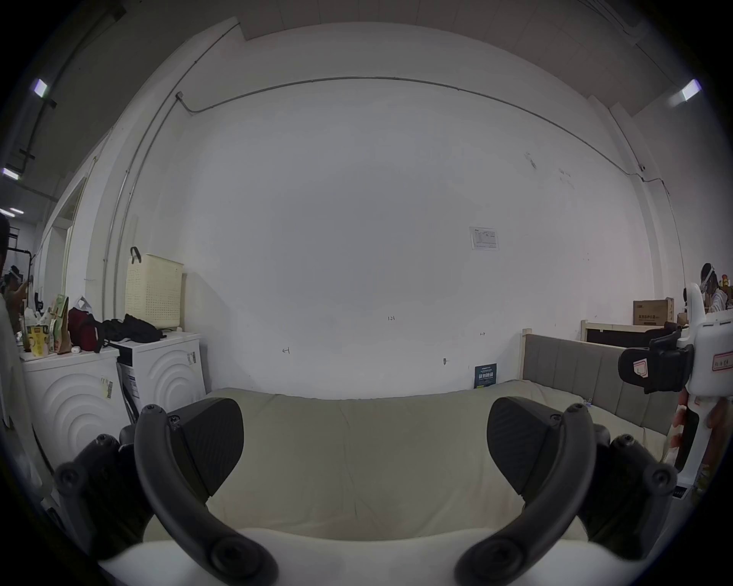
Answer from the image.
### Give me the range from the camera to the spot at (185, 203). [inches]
The spot at (185, 203) sits about 51.7 inches away.

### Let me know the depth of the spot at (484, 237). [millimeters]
About 1303 millimeters.

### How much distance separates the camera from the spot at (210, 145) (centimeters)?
It's about 136.2 centimeters away.

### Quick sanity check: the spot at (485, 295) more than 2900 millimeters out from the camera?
No.

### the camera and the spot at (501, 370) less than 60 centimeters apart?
No.

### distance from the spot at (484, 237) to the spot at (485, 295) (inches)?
Straight line: 15.6 inches.

